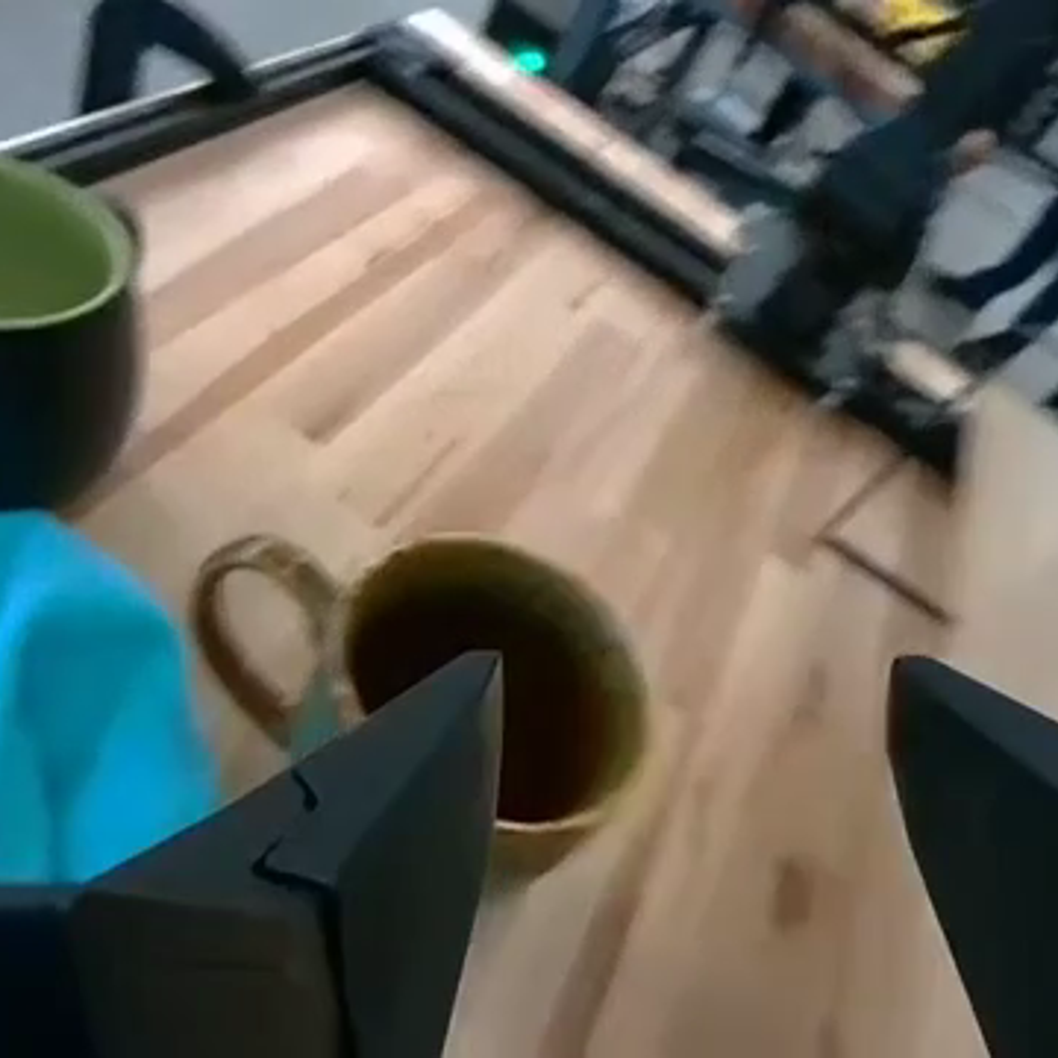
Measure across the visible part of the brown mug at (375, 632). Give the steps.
Actual span: about 14.2 cm
Edges: (222, 547), (633, 777)
Span in the image = sqrt((633 - 222)^2 + (777 - 547)^2) = 471 px
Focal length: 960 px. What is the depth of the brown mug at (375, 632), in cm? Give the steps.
Depth = focal length * actual span / span in the image = 960 * 14.2 / 471 = 28.9 cm
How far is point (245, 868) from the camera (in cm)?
6.1
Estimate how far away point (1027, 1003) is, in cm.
7.7
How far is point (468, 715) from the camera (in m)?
0.089
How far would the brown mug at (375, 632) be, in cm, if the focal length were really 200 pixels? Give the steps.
Depth = focal length * actual span / span in the image = 200 * 14.2 / 471 = 6.0 cm
